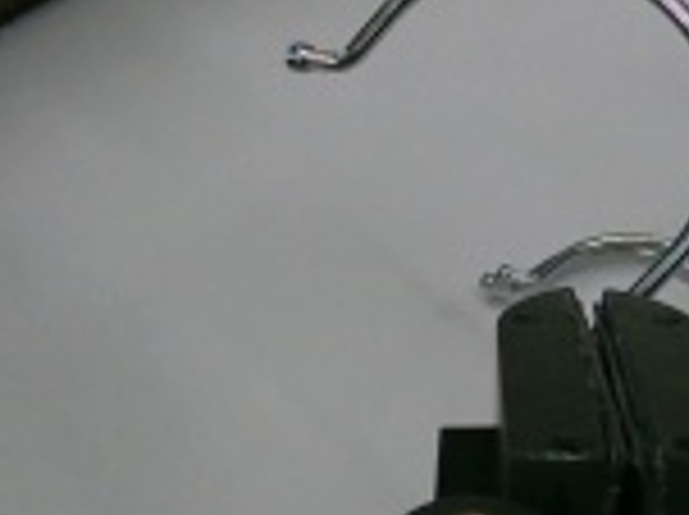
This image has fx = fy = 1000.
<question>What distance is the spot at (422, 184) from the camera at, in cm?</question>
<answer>about 21.8cm</answer>
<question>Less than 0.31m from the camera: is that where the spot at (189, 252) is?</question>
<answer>yes</answer>
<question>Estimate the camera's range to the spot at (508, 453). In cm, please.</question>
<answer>about 7.9cm</answer>
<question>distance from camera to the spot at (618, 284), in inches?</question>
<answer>about 7.5in</answer>
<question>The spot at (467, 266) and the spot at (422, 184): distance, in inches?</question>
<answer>about 1.0in</answer>
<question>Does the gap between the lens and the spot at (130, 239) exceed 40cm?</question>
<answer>no</answer>
